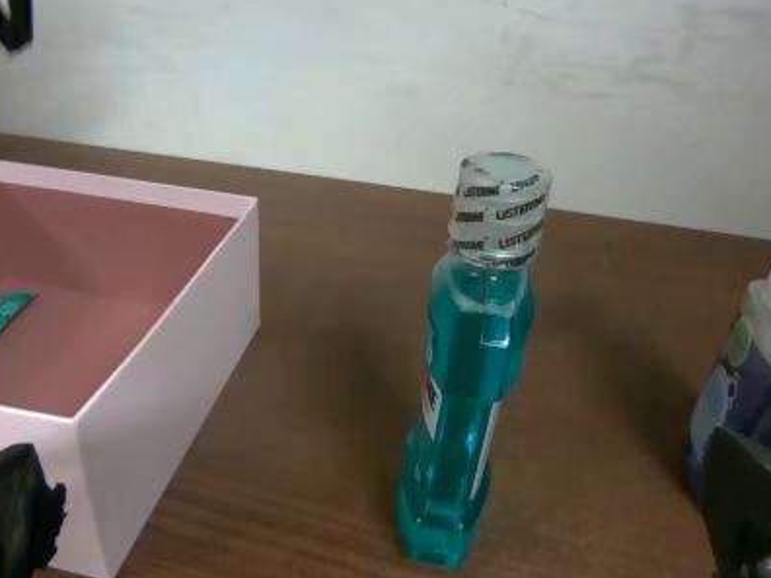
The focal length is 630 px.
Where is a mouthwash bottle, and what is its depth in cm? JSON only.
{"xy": [481, 306], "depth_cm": 21.2}
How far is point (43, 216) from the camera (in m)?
0.402
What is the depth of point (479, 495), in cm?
26.0
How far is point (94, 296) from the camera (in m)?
0.431
